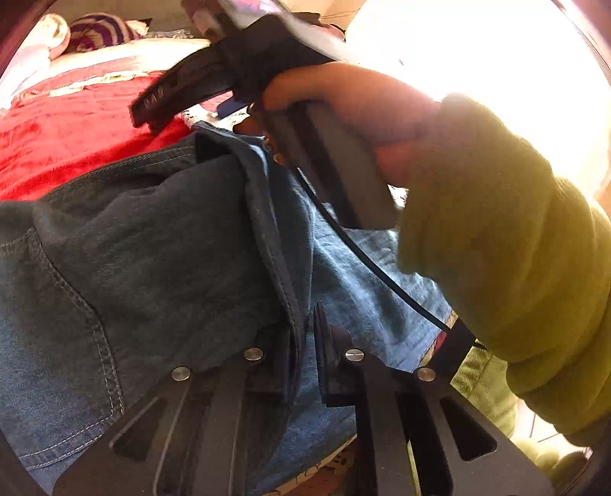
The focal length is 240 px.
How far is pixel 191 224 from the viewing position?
99 mm

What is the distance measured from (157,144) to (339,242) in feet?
0.57

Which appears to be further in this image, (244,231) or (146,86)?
(146,86)

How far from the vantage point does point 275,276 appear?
4.18 inches

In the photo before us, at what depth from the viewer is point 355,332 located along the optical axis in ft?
0.46

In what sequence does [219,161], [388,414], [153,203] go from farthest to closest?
1. [219,161]
2. [153,203]
3. [388,414]

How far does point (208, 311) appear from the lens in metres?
0.10

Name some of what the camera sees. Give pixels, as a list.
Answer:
- black cable (363, 260)
- green sleeve (496, 228)

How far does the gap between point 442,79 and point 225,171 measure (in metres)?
2.07

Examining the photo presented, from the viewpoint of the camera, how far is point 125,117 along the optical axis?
16.0cm

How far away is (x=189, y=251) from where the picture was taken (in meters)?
0.10

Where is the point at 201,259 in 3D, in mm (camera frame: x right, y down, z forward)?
(-47, 4, 101)

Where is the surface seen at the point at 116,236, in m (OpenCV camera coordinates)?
(-0.085, -0.006, 0.081)

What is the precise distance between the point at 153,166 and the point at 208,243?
0.05 meters

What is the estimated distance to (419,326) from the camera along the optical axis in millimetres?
182

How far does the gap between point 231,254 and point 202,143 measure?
65 millimetres

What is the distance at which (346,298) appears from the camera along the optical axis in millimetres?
144

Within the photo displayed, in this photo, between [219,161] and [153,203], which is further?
[219,161]
